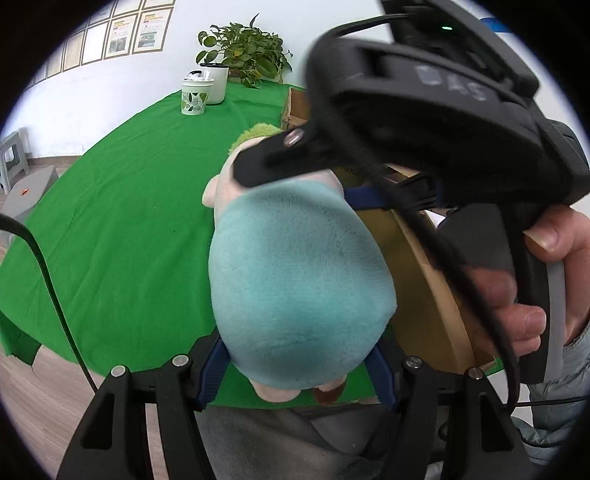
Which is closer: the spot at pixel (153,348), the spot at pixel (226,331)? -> the spot at pixel (226,331)
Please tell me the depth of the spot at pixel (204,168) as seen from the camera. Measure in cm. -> roughly 25.0 cm
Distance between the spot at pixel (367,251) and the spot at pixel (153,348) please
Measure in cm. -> roughly 13.8 cm
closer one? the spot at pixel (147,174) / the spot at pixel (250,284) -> the spot at pixel (250,284)
